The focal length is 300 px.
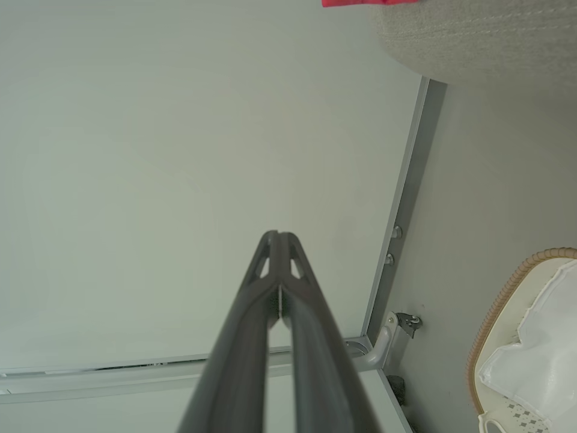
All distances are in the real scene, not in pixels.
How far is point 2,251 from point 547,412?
1135 millimetres

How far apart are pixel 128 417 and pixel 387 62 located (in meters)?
1.123

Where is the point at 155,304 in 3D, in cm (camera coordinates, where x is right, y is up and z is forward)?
(-38.6, -25.3, 82.4)

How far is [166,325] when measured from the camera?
2.851 ft

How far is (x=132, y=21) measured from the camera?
21.06 inches

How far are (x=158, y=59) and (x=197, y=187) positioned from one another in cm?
26.8

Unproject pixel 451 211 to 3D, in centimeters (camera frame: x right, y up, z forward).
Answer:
(39.4, 1.2, 73.6)

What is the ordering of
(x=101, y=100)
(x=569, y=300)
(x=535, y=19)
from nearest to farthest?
(x=535, y=19) → (x=569, y=300) → (x=101, y=100)

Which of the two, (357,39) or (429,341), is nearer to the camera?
(357,39)

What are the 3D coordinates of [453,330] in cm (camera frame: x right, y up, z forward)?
(40.7, -28.0, 72.5)

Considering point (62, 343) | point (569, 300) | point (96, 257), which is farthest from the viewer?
point (62, 343)

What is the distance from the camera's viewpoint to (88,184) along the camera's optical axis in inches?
25.14

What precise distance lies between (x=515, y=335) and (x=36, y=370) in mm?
1275

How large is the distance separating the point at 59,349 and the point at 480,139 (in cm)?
126.8

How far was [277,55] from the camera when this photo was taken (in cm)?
61.5

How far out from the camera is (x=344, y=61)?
64.1 centimetres

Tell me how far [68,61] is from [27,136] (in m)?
0.178

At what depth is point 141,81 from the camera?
1.903 ft

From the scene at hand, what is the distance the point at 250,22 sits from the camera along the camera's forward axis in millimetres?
583

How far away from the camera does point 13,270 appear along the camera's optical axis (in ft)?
2.259

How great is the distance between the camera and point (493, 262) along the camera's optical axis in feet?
2.010

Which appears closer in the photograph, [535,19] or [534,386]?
[535,19]

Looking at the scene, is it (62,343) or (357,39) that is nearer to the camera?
(357,39)
